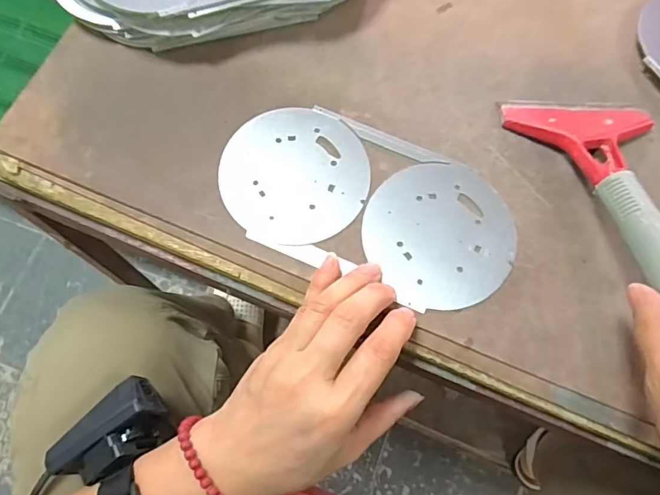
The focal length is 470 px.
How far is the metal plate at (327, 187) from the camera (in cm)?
30.2
